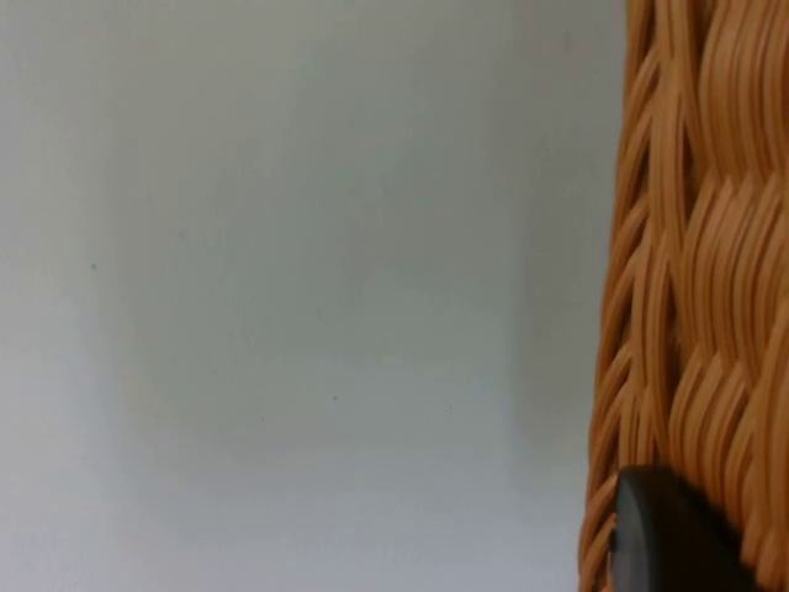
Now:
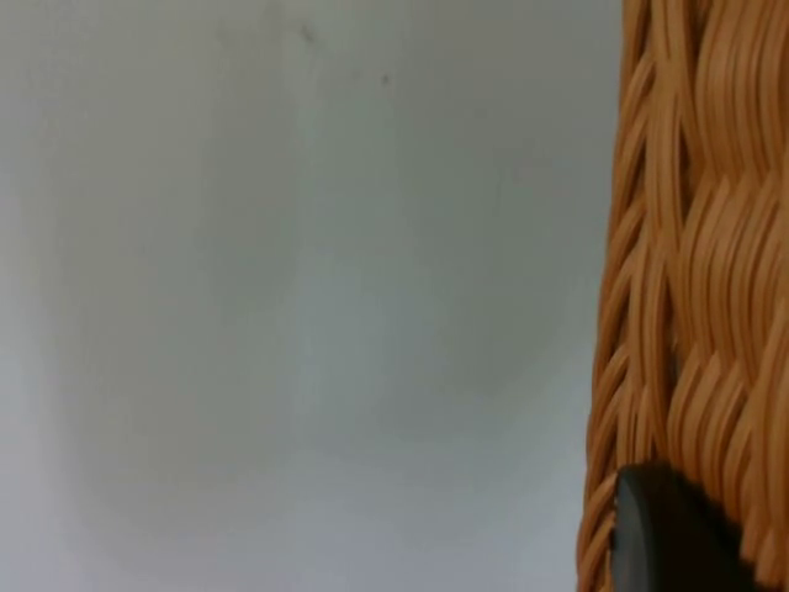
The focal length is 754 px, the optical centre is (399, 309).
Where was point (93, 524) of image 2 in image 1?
[453, 516]
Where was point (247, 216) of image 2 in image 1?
[579, 297]
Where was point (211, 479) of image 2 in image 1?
[529, 495]
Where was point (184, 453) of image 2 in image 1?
[515, 471]
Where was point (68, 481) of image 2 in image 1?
[444, 480]
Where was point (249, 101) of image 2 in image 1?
[593, 214]
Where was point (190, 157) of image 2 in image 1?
[552, 251]
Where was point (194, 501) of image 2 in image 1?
[516, 511]
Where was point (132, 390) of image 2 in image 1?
[491, 417]
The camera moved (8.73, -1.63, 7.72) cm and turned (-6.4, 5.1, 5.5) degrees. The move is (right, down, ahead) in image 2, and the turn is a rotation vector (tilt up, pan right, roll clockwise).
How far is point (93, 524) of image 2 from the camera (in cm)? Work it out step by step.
Match in image 1: (453, 516)
Lens distortion: small
Corrected for the turn = (453, 516) rotated by (6.4, -5.1, -5.5) degrees = (400, 425)
Disparity in x = 400 - 93 = 307 px
Pixels from centre = 400 - 399 = 1 px
Depth = (focal length × move right - pixels from centre × move ahead) / disparity = (754 × 8.73 - 1 × 7.72) / 307 = (6582.42 - 7.72) / 307 = 6574.7 / 307 = 21.4 cm
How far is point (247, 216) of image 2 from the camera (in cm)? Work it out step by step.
Match in image 1: (579, 297)
Lens distortion: small
Corrected for the turn = (579, 297) rotated by (6.4, -5.1, -5.5) degrees = (505, 199)
Disparity in x = 505 - 247 = 258 px
Pixels from centre = 505 - 399 = 106 px
Depth = (focal length × move right - pixels from centre × move ahead) / disparity = (754 × 8.73 - 106 × 7.72) / 258 = (6582.42 - 818.32) / 258 = 5764.1 / 258 = 22.3 cm
